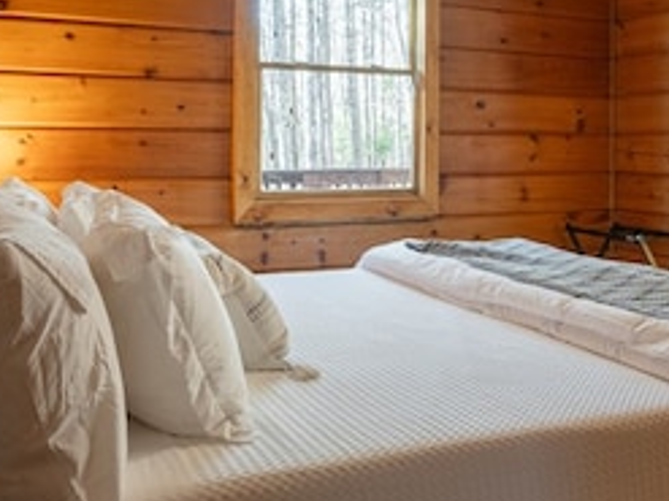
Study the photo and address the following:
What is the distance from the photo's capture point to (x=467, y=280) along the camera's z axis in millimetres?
2397

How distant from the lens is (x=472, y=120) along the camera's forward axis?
4310 millimetres

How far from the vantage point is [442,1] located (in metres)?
4.19

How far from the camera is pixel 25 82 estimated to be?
12.0ft

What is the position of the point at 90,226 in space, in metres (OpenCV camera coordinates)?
(-0.45, -0.05, 1.71)

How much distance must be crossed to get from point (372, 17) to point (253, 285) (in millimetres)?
2699

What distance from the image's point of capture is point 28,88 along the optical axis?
3673 mm

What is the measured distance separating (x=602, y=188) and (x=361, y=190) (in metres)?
1.49

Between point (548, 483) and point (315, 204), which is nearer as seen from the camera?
point (548, 483)

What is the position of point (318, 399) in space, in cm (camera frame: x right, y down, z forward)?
(-2, 26, 157)

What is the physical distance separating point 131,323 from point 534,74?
3.50 metres

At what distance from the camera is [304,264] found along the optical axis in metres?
4.07

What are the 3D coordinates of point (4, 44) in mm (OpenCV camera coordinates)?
(-1296, -842, 3633)

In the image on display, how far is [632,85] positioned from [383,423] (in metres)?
3.66

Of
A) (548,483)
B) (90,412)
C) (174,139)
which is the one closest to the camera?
(90,412)

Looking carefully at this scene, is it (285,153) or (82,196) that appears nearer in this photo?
(82,196)

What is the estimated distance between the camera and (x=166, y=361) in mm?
1370

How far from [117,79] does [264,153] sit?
695 mm

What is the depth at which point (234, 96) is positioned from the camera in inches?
153

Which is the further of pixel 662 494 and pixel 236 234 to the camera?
pixel 236 234

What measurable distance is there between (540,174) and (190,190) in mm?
1842

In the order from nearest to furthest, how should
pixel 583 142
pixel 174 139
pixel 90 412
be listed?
1. pixel 90 412
2. pixel 174 139
3. pixel 583 142

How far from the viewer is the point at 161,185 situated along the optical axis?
151 inches
